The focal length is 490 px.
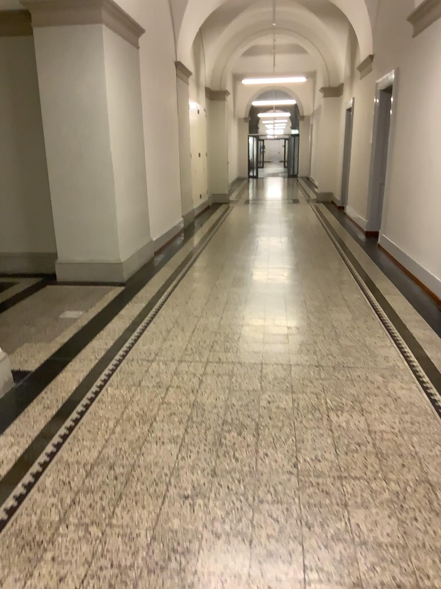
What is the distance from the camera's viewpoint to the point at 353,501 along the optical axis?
2.15 meters

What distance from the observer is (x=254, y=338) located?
3.99 metres

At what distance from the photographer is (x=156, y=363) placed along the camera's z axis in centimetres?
355

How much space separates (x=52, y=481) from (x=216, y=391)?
115 cm

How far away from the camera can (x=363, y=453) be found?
2479 mm

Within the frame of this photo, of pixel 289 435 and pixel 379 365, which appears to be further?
pixel 379 365

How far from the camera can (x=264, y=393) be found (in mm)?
3094

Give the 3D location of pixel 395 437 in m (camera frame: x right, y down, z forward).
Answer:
(0.93, 0.79, 2.61)

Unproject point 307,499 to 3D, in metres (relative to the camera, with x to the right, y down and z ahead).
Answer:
(0.39, 0.93, 2.17)

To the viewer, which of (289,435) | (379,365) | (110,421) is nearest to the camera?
(289,435)

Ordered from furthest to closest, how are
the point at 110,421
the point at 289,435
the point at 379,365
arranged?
the point at 379,365 > the point at 110,421 > the point at 289,435

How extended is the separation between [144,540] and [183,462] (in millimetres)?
518

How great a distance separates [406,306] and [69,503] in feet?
11.6

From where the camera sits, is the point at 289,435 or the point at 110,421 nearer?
the point at 289,435

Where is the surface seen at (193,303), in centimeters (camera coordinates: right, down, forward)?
(-27, 16, 488)

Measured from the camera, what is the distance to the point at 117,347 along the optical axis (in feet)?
12.6

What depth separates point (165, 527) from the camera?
202 cm

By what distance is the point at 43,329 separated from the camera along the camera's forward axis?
425 centimetres

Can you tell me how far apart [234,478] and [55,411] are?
1.22 meters

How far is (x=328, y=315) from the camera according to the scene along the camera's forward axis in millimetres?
4469

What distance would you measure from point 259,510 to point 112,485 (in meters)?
0.69

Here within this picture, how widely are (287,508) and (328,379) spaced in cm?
126
